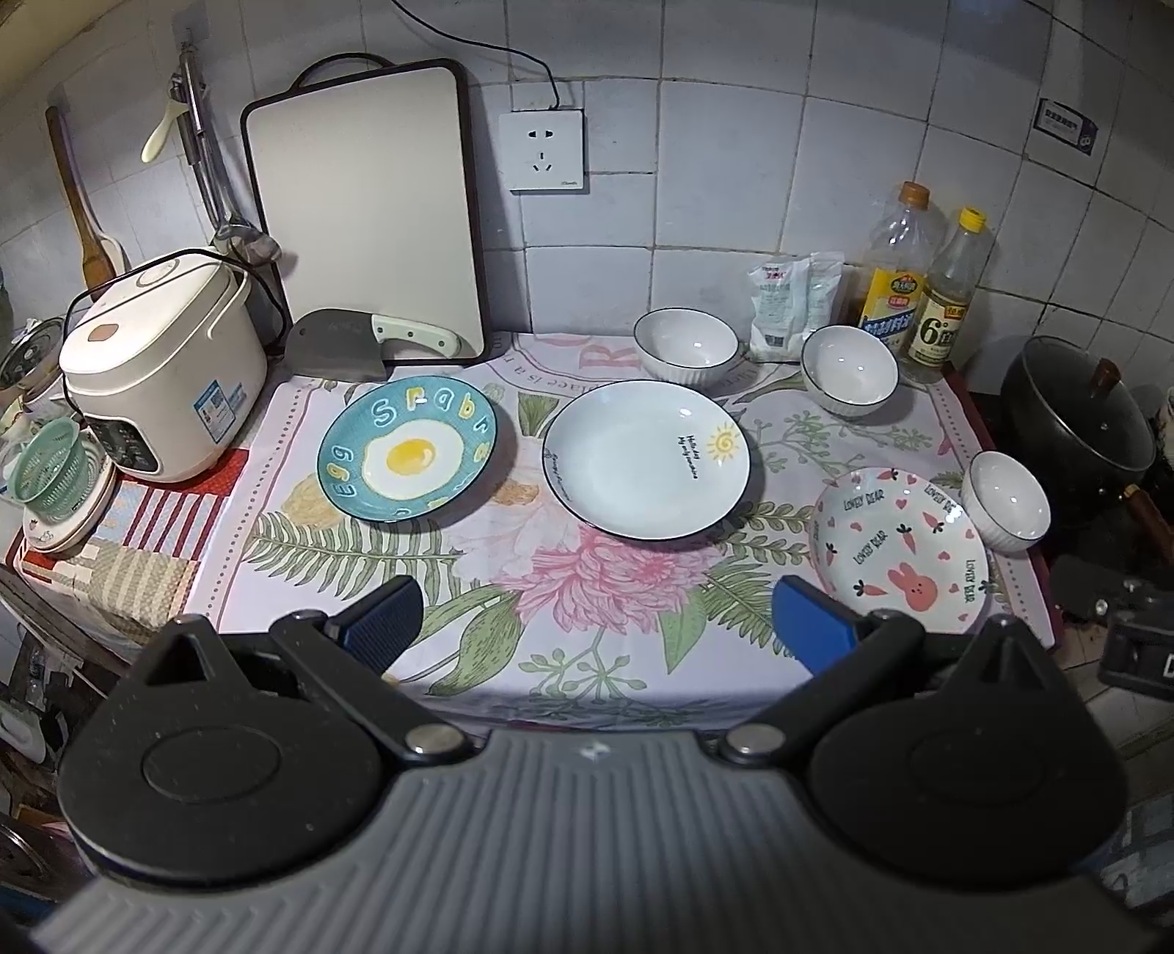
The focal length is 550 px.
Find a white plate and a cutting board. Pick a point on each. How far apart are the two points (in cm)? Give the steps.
White plate: at (642, 459), depth ≈ 55.1 cm
Cutting board: at (360, 166), depth ≈ 49.5 cm
Difference in the image plane ≈ 43.6 cm
Depth difference = 55.1 − 49.5 = 5.6 cm
Total distance = √(difference in the image plane² + depth difference²) = √(43.6² + 5.6²) = 44.0 cm
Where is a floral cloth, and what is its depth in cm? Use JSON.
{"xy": [556, 621], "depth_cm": 44.6}
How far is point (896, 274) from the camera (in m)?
0.528
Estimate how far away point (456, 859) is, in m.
0.041
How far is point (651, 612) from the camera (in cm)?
45.0
